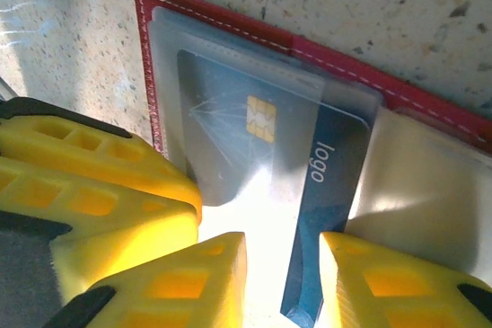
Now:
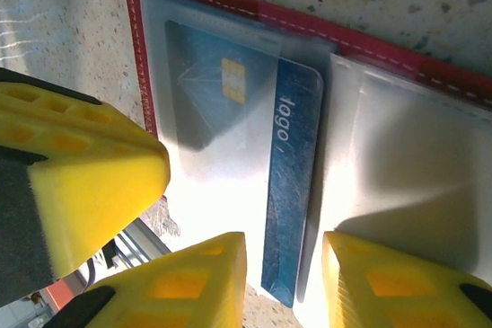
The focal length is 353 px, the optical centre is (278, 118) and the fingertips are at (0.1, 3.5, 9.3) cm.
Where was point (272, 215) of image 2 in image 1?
[298, 248]
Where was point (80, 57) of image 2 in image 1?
[81, 64]
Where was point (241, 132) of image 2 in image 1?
[266, 169]
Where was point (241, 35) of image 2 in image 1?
[274, 75]
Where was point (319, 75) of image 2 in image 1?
[366, 125]
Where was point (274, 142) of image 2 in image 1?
[307, 182]
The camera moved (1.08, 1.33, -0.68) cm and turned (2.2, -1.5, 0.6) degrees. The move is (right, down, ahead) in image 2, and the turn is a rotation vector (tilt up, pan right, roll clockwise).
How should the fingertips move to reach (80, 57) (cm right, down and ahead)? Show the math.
Match in image 1: (81, 64)
Lens distortion: small
Corrected for the turn = (81, 64) rotated by (-2.2, 1.5, -0.6) degrees = (93, 80)
Shift in y = 80 - 57 = 23 px
Pixels from centre = 80 - 118 = -38 px
Depth = (focal length * move down - pixels from centre * move ahead) / shift = (353 * 1.33 - (-38) * (-0.68)) / 23 = (469.49 - 25.84) / 23 = 443.65 / 23 = 19.3 cm
Right of the camera ~ -11.0 cm
Down from the camera ~ -3.4 cm
From the fingertips = (right, down, depth) - fingertips = (-11.0, -3.4, 19.3) - (0.1, 3.5, 9.3) = (-11.1, -6.9, 10.0) cm
Between the fingers? no
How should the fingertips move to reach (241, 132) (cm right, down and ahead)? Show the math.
Match in image 1: (266, 169)
Lens distortion: small
Corrected for the turn = (266, 169) rotated by (-2.2, 1.5, -0.6) degrees = (276, 183)
Shift in y = 183 - 132 = 51 px
Pixels from centre = 183 - 118 = 65 px
Depth = (focal length * move down - pixels from centre * move ahead) / shift = (353 * 1.33 - 65 * (-0.68)) / 51 = (469.49 - (-44.2)) / 51 = 513.69 / 51 = 10.1 cm
Right of the camera = (x - centre x) * depth / focal length = (241 - 278) * 10.1 / 353 = -1.1 cm
Down from the camera = (y - centre y) * depth / focal length = (132 - 118) * 10.1 / 353 = 0.4 cm
From the fingertips = (right, down, depth) - fingertips = (-1.1, 0.4, 10.1) - (0.1, 3.5, 9.3) = (-1.2, -3.1, 0.8) cm
Between the fingers? no
